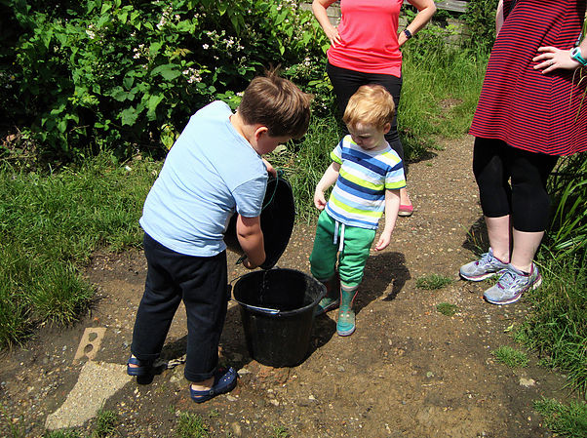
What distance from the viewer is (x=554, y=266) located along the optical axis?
3250 millimetres

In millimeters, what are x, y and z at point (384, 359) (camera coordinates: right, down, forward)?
(522, 804, 2842)

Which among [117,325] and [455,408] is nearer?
[455,408]

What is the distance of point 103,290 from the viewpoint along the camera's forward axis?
3.33 meters

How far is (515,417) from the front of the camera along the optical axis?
8.18ft

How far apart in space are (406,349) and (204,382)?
118 cm

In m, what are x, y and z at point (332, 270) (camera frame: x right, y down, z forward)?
(0.24, 0.31, 2.99)

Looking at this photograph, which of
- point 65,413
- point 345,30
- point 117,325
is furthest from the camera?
point 345,30

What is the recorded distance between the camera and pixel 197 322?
2299 mm

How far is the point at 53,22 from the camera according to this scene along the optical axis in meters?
4.44

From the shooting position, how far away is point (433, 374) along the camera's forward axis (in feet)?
8.97

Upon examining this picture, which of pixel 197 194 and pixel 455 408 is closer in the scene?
pixel 197 194

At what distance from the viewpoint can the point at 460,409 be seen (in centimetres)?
253

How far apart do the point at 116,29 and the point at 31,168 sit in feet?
4.63

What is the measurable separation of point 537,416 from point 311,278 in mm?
1331

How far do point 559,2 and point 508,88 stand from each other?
0.48m

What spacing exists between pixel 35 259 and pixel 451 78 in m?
5.53

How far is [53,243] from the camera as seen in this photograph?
3496mm

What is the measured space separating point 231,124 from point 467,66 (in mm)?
5597

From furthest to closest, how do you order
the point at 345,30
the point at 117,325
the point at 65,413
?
the point at 345,30 > the point at 117,325 > the point at 65,413

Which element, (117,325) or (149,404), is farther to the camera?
(117,325)

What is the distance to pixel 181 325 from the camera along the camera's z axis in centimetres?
305

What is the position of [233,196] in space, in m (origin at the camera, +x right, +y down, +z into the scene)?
(-0.24, -0.09, 2.02)
